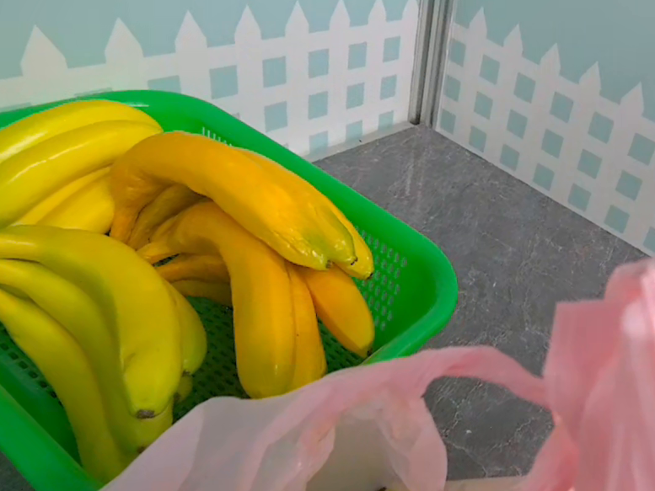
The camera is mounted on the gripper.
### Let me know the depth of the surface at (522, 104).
74.0 cm or so.

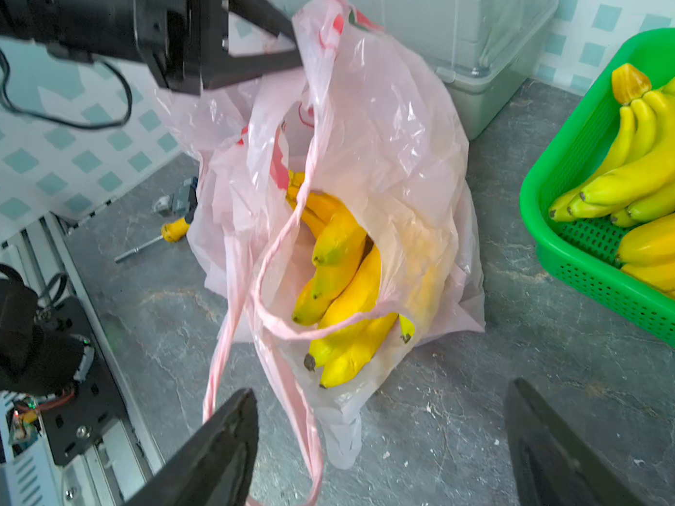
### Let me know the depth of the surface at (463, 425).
30.5 cm or so.

